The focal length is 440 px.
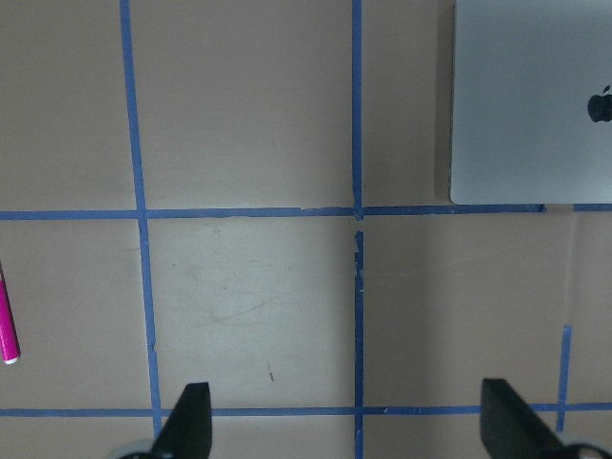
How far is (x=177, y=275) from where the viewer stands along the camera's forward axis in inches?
19.94

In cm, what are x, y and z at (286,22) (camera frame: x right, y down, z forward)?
(-2.3, -21.7, 46.2)

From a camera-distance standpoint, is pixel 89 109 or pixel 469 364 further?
pixel 469 364

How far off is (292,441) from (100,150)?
0.404 meters

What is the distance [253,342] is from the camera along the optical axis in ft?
1.701

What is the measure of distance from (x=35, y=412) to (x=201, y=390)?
52.2 cm

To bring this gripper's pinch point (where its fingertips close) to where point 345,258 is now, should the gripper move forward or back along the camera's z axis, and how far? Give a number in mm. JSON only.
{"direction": "forward", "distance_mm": 341}

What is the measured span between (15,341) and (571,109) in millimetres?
672

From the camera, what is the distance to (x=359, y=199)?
1.611 ft

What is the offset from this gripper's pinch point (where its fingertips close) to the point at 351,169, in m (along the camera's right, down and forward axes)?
(0.034, -0.125, 0.326)

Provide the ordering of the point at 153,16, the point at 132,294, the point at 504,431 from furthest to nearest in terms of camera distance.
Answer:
1. the point at 132,294
2. the point at 153,16
3. the point at 504,431

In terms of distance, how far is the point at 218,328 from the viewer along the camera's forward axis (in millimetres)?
516

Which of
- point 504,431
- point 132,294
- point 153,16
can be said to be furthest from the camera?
point 132,294

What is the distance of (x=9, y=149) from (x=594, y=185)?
0.639 metres

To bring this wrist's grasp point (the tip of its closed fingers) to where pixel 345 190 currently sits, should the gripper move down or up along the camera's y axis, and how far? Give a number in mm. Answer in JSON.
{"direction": "up", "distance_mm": 102}

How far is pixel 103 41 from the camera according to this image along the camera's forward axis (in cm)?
46.6

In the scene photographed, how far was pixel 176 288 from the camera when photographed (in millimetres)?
509

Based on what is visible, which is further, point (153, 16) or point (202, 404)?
point (153, 16)

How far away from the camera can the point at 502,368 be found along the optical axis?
521mm

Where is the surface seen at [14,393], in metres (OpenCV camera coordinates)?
(-0.353, 0.195, 0.531)

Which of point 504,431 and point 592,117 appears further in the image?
point 592,117

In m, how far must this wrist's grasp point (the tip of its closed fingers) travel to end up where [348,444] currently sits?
0.429

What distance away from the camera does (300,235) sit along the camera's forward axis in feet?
1.633

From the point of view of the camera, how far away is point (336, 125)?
47.9cm

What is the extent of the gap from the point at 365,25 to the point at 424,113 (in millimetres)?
110

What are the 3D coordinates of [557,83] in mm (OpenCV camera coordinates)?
(260, -154, 462)

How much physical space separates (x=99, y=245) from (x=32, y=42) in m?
0.225
